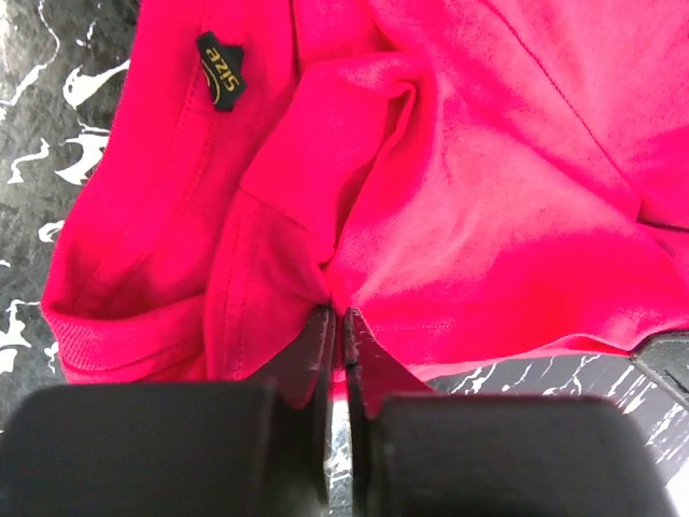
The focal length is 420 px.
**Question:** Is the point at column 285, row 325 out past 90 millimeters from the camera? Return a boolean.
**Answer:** true

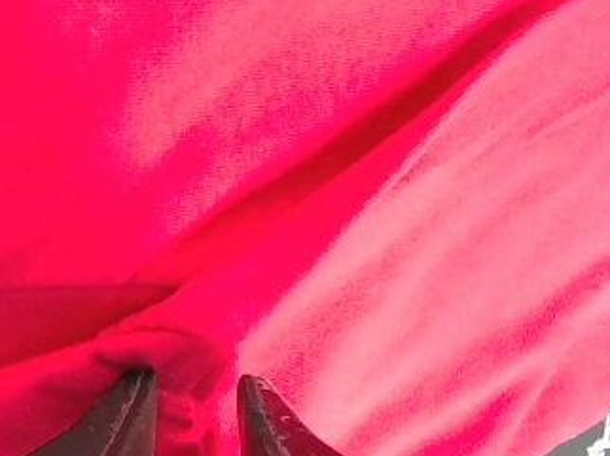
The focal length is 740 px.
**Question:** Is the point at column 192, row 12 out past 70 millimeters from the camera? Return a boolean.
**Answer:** true

